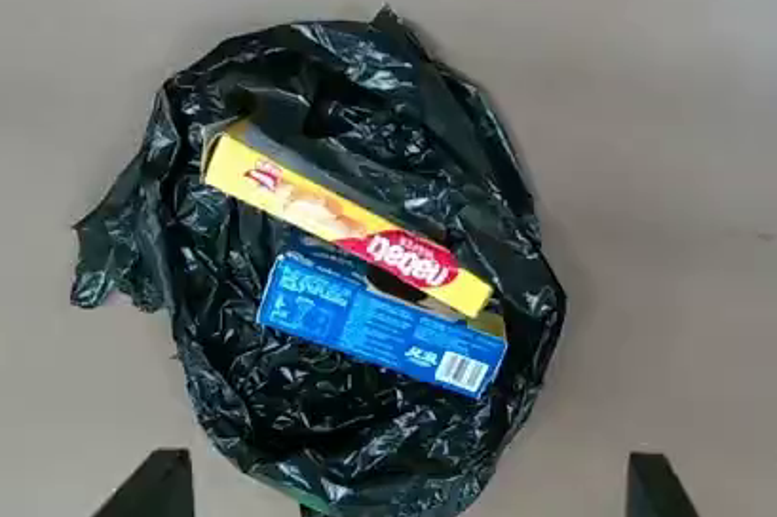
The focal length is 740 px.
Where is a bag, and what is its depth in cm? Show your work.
Position in the image: (384, 453)
Edges: (156, 98), (521, 422)
Apparent size = sqrt((521 - 156)^2 + (422 - 98)^2) = 488 px
Real size: about 35.7 cm
Distance = focal length * real size / apparent size = 740 * 35.7 / 488 = 54.1 cm
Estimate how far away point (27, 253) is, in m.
0.569
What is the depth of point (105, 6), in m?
0.508
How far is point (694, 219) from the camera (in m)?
0.577
